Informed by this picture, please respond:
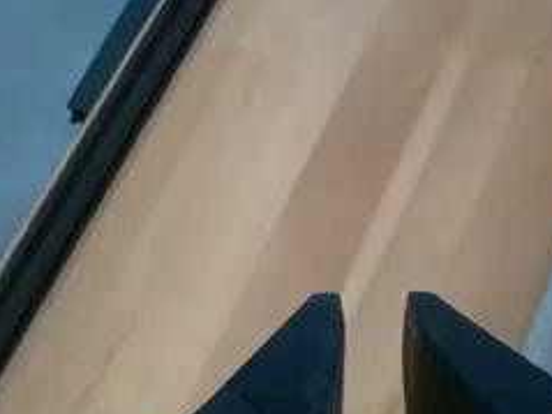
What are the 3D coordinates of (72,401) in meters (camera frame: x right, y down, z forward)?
(-0.104, 0.099, 0.385)

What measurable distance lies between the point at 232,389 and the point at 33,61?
1594 mm

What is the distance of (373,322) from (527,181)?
10.9 cm

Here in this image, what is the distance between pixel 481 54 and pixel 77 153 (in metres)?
0.234

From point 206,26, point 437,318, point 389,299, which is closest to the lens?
point 437,318

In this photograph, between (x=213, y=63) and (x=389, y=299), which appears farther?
(x=213, y=63)

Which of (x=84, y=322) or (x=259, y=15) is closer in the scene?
(x=84, y=322)

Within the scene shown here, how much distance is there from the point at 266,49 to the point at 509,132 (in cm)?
14.9

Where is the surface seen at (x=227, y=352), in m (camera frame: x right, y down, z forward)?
(-0.024, 0.074, 0.380)

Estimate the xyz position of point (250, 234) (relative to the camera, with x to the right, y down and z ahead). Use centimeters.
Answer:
(-1.3, 1.5, 40.3)

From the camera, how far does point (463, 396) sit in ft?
0.251

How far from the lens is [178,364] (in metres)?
0.382

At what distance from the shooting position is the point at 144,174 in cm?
42.8

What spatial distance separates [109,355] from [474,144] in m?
0.222

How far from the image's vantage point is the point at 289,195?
407mm

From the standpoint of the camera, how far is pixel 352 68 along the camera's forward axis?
43.0 cm

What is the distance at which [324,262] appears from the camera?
0.389 metres

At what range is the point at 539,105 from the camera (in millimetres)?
399

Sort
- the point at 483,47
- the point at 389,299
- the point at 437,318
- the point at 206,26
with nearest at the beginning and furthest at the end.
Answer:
the point at 437,318
the point at 389,299
the point at 483,47
the point at 206,26

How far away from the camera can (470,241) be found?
0.378 m

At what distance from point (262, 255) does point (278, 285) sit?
0.019 meters

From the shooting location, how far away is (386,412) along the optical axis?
1.162ft

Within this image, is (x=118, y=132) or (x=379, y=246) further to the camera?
(x=118, y=132)
